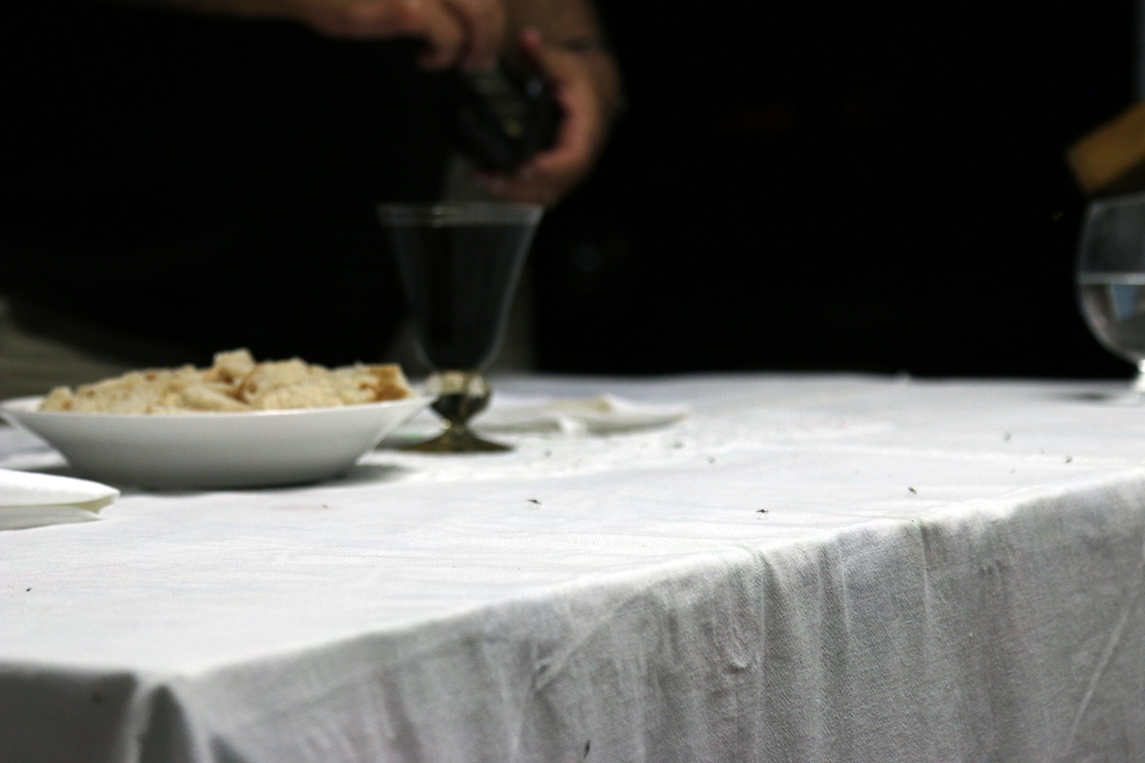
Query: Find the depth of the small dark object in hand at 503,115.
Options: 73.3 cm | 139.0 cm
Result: 139.0 cm
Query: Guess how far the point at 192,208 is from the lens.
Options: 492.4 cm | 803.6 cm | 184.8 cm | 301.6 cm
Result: 184.8 cm
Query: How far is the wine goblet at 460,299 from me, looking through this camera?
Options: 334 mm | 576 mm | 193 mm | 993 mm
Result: 993 mm
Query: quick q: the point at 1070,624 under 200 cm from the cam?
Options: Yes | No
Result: Yes
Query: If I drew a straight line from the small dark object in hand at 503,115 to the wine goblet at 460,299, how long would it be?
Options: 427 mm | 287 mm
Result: 427 mm
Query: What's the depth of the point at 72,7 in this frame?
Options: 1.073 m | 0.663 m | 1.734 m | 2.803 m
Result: 1.734 m
